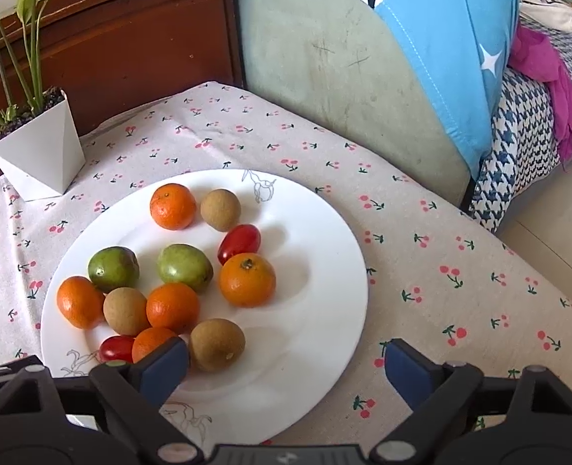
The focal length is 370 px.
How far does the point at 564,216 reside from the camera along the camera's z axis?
28.18 inches

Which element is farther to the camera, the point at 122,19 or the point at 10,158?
the point at 122,19

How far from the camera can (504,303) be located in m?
0.200

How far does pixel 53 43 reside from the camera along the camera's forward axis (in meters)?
0.293

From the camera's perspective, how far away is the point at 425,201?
10.24 inches

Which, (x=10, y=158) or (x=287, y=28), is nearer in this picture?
(x=10, y=158)

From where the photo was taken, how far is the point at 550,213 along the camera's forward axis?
0.721 m

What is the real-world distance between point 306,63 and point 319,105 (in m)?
0.051

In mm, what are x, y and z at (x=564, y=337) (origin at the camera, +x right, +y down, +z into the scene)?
(177, 63, 179)

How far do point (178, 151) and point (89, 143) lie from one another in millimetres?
127

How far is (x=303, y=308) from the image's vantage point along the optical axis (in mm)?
202

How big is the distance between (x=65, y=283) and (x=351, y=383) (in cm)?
16.9

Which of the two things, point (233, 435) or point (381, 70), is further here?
point (381, 70)

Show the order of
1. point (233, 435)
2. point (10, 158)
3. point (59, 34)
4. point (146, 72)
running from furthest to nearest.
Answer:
1. point (146, 72)
2. point (59, 34)
3. point (10, 158)
4. point (233, 435)

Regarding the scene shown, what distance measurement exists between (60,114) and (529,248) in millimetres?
809

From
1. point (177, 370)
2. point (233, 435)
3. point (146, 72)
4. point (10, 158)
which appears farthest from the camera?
point (146, 72)

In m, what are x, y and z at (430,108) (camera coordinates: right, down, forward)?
(0.117, -0.103, 0.277)

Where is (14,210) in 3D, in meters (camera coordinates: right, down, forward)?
(-0.276, -0.027, 0.305)

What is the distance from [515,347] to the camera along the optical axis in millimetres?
180

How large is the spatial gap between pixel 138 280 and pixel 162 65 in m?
0.292

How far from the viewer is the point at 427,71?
257 millimetres

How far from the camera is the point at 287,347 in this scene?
0.613ft

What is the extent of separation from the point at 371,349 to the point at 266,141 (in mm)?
214
